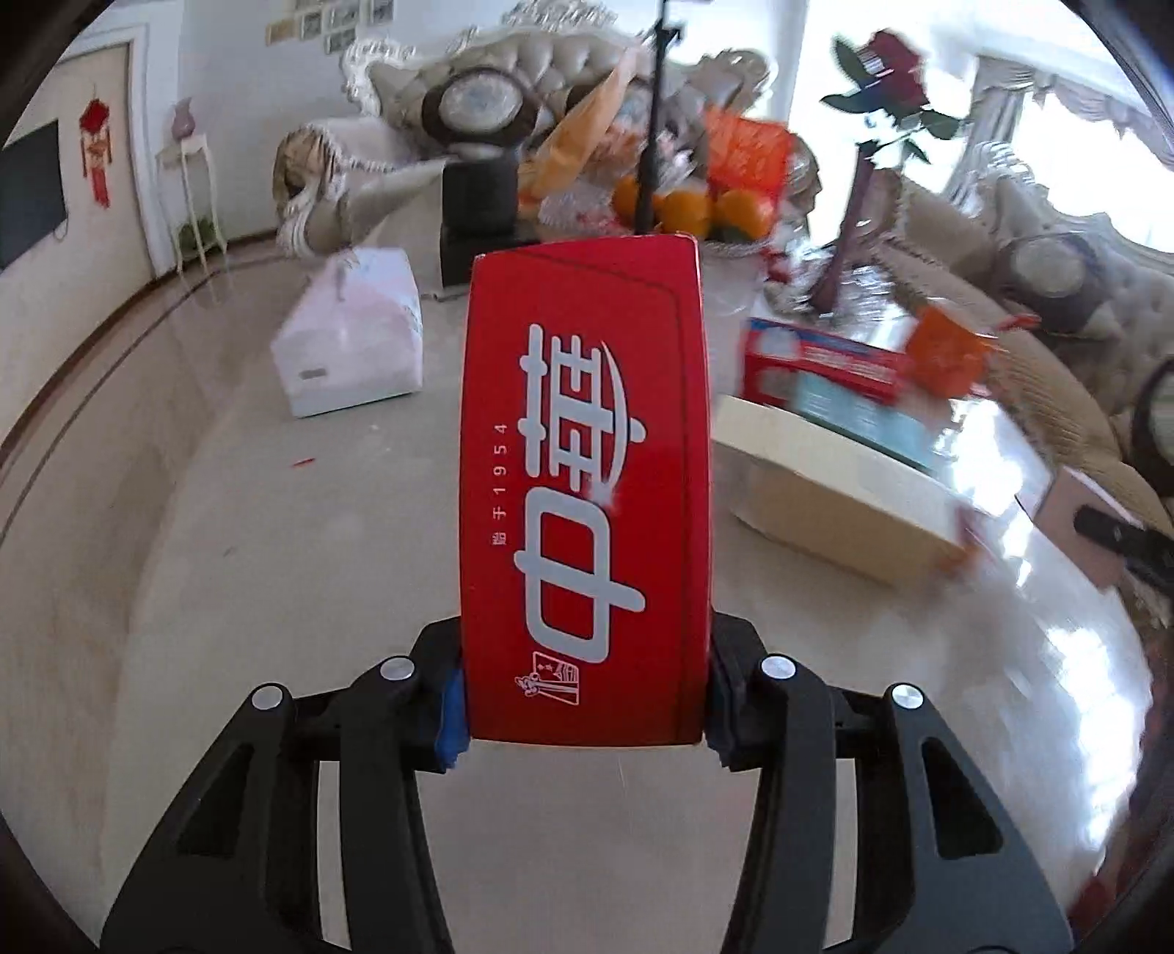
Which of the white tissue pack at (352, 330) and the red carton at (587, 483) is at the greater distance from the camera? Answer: the white tissue pack
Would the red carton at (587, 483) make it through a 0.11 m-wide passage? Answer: yes
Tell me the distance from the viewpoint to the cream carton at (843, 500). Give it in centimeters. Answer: 16.3 cm
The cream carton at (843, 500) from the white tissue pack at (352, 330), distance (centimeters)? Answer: 26.8 cm
